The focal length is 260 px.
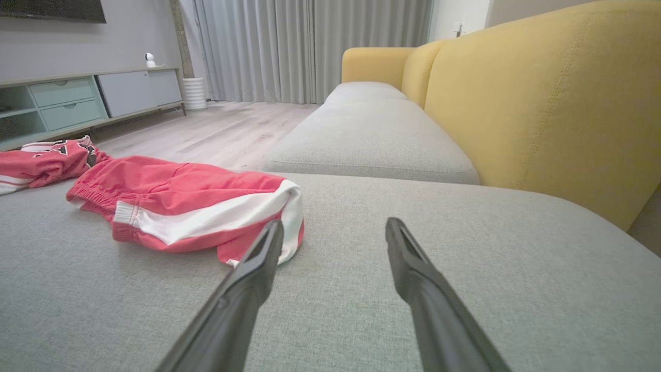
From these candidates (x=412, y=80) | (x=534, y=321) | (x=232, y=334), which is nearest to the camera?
(x=232, y=334)

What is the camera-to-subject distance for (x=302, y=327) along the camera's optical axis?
0.191 m

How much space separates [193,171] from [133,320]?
179mm

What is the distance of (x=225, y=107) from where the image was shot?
3369 millimetres

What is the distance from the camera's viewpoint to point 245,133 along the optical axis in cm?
216.9

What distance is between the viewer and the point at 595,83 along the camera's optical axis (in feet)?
1.381

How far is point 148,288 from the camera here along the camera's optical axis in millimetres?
219

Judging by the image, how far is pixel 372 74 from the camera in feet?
8.590

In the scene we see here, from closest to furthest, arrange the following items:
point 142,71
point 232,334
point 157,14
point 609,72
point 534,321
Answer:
point 232,334 → point 534,321 → point 609,72 → point 142,71 → point 157,14

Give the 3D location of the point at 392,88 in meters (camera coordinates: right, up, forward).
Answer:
(0.505, 0.967, 2.059)

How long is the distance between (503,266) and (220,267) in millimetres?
274

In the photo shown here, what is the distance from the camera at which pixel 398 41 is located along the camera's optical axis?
3184 millimetres

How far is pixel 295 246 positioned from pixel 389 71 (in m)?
2.763

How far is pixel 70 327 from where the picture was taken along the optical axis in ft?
0.621

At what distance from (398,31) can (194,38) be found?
2706mm

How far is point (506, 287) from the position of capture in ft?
0.738

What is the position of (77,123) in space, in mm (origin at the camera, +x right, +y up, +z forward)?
(-1828, 605, 1757)

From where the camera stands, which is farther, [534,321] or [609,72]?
[609,72]

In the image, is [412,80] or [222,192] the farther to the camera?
[412,80]

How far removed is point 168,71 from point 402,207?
10.294ft

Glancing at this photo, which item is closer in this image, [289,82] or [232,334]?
[232,334]

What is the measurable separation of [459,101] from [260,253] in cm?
101.3

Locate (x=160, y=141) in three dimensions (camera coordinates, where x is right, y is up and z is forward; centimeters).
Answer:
(-132.4, 50.9, 196.0)
